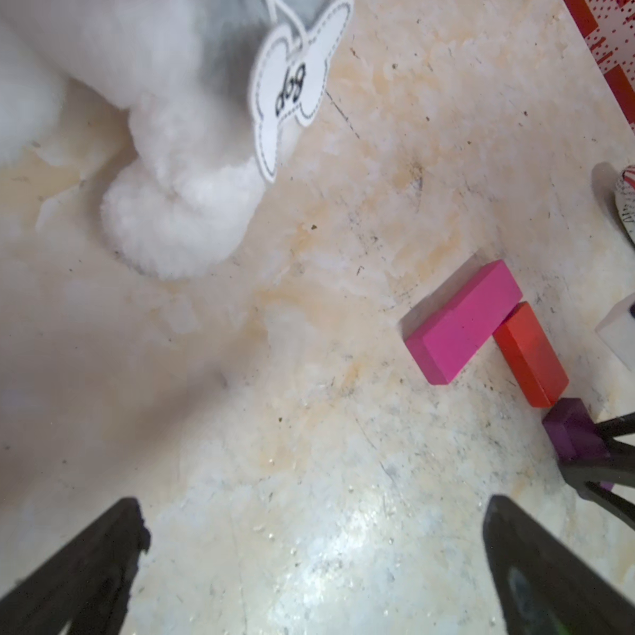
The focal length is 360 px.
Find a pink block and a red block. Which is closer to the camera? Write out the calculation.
Pink block: at (451, 336), depth ≈ 20.2 cm
Red block: at (522, 340), depth ≈ 22.8 cm
Depths: 20.2 < 22.8
Closer to the camera: pink block
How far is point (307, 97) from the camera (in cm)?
11.0
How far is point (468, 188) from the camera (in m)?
0.253
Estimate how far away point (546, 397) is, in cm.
22.8
